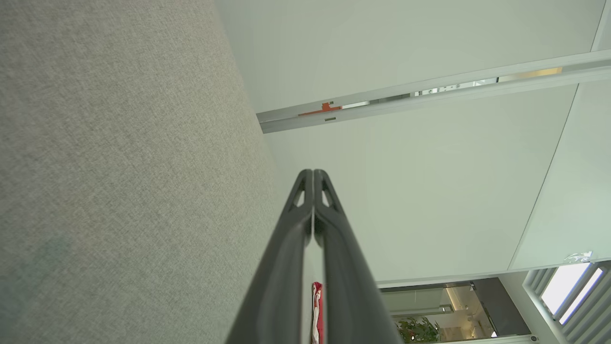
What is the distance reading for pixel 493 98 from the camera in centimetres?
66.1

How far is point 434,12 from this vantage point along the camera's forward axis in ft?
1.861

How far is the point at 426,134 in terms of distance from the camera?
0.742 m

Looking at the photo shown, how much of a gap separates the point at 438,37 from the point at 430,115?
21.8 cm

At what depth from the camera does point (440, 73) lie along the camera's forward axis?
641 mm

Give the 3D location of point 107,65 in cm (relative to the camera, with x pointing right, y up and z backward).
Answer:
(-13.7, 6.8, -15.6)

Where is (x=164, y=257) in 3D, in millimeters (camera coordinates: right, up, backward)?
(-112, -74, -182)

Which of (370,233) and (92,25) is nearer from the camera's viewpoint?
(92,25)

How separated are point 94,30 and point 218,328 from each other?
10.83 inches

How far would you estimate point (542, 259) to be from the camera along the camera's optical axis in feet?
3.414

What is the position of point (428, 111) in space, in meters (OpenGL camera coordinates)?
(0.374, 0.161, -0.702)

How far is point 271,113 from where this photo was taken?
75.4 cm

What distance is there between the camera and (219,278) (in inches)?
9.55

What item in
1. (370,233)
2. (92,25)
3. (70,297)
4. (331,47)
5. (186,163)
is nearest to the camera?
(70,297)

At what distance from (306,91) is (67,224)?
64.9 cm

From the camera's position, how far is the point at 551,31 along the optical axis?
55.9cm

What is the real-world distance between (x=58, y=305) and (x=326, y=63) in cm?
68.0

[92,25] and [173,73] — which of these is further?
[173,73]

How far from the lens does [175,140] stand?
0.208 m

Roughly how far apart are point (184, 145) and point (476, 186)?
96.3 centimetres

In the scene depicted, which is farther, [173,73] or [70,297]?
[173,73]

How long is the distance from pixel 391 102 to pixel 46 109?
72.4cm

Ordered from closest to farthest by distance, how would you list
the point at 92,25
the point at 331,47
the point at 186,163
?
1. the point at 92,25
2. the point at 186,163
3. the point at 331,47
